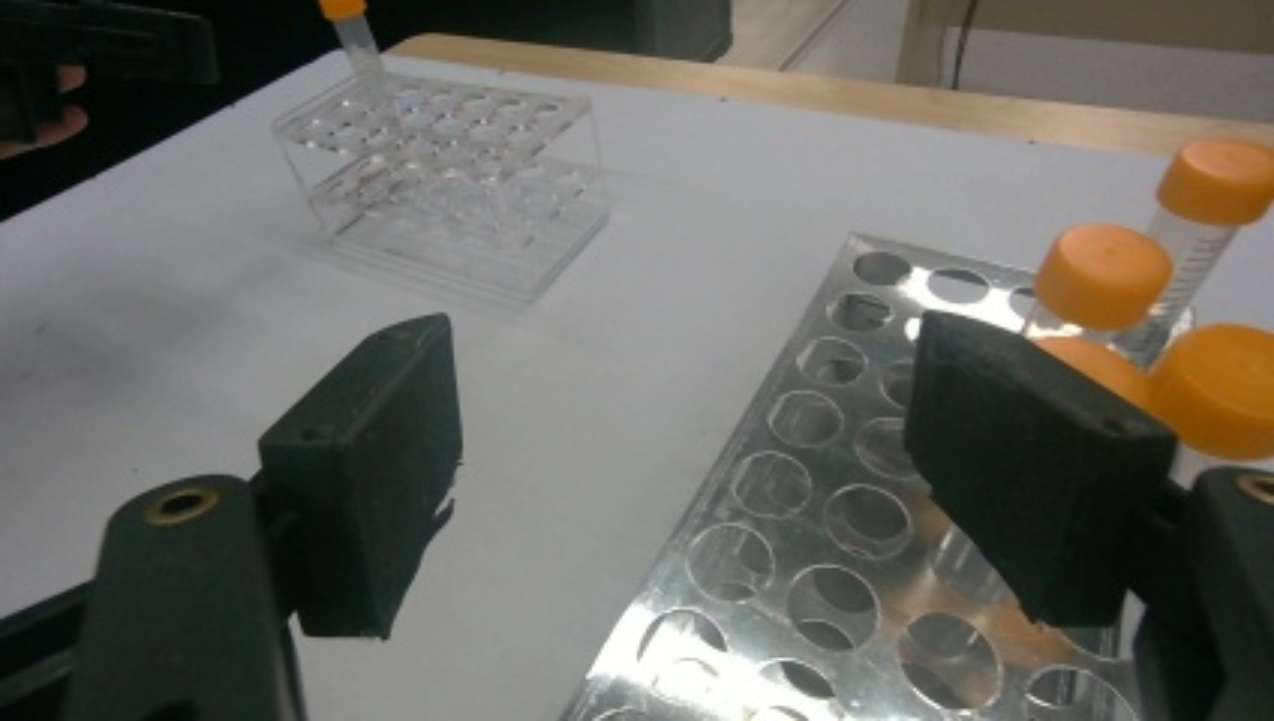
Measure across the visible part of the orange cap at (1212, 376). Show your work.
Real size ≈ 2.1 cm
Opposite edges: (1212, 325), (1212, 455)
Apparent size = 455 − 325 = 130 px
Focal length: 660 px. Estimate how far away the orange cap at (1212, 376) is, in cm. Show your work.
Depth = focal length × real size / apparent size = 660 × 2.1 / 130 = 10.7 cm
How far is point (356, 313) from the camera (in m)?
0.342
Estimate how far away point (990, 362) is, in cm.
8.6
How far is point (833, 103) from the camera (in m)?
0.494
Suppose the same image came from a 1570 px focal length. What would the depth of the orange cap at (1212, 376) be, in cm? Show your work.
Depth = focal length × real size / apparent size = 1570 × 2.1 / 130 = 25.4 cm
